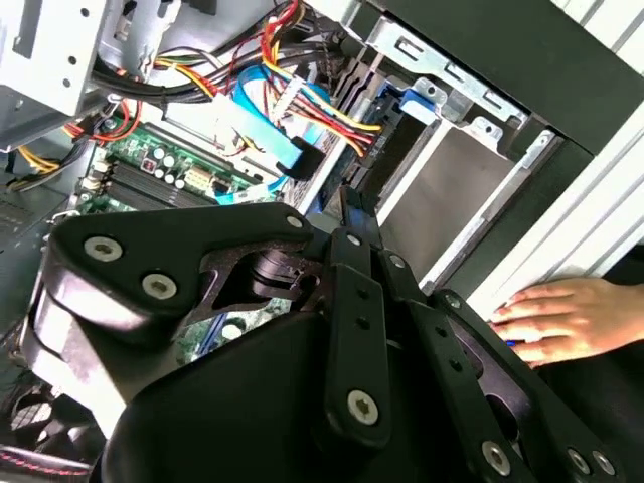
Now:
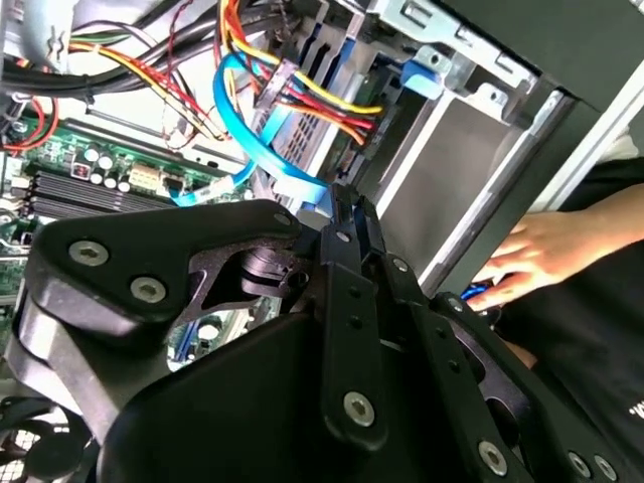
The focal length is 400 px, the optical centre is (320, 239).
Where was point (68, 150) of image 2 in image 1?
[143, 147]
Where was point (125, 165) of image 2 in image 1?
[184, 166]
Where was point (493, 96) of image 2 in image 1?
[488, 129]
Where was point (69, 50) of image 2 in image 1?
[155, 65]
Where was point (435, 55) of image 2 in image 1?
[431, 87]
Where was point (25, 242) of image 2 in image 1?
hidden
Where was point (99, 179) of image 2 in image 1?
[161, 174]
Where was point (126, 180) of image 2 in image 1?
[182, 178]
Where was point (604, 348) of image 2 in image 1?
out of view
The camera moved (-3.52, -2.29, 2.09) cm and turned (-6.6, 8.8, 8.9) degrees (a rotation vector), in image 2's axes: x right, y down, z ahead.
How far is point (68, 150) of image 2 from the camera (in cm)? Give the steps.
Match in image 1: (143, 147)
Lens distortion: small
With the camera's turn undone = (143, 147) rotated by (6.6, -8.8, -8.9) degrees = (38, 124)
Disparity in x = 38 - 68 = -30 px
Pixels from centre = 38 - 320 = -282 px
Depth = (focal length × move right - pixels from centre × move ahead) / disparity = (400 × (-3.52) - (-282) × 2.09) / (-30) = (-1408 - (-589.38)) / (-30) = -818.62 / (-30) = 27.3 cm
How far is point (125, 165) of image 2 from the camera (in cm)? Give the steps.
Match in image 1: (184, 166)
Lens distortion: small
With the camera's turn undone = (184, 166) rotated by (6.6, -8.8, -8.9) degrees = (92, 140)
Disparity in x = 92 - 125 = -33 px
Pixels from centre = 92 - 320 = -228 px
Depth = (focal length × move right - pixels from centre × move ahead) / disparity = (400 × (-3.52) - (-228) × 2.09) / (-33) = (-1408 - (-476.52)) / (-33) = -931.48 / (-33) = 28.2 cm
